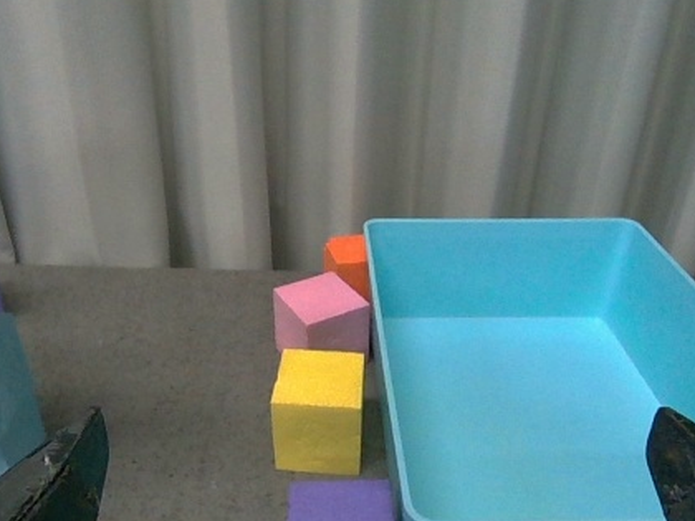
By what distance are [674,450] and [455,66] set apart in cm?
60.0

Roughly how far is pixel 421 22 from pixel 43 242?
0.463 m

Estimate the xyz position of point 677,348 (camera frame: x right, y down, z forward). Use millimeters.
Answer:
(249, 67, 509)

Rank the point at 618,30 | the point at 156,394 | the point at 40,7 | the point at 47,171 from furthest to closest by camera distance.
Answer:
1. the point at 47,171
2. the point at 618,30
3. the point at 40,7
4. the point at 156,394

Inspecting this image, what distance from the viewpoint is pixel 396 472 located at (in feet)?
1.125

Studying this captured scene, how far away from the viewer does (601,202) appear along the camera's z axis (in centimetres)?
69.2

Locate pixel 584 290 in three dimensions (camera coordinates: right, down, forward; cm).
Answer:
(22.0, 2.8, 62.5)

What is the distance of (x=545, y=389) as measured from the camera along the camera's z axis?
1.775ft

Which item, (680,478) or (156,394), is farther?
(156,394)

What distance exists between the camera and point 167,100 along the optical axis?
65.7 cm

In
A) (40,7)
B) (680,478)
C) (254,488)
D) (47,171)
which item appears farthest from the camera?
(47,171)

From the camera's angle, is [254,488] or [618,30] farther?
[618,30]

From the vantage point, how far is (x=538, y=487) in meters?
0.449

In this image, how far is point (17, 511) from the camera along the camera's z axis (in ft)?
0.236

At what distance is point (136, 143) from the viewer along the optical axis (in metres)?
0.647

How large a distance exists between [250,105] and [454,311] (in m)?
0.279

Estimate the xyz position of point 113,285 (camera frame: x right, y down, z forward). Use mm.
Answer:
(-245, 26, 675)

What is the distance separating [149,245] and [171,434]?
279 millimetres

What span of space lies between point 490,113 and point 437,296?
184 millimetres

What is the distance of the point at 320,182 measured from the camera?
2.338 feet

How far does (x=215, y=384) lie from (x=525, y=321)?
0.964 ft

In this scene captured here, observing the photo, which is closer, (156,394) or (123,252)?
(156,394)

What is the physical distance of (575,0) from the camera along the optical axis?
2.111ft
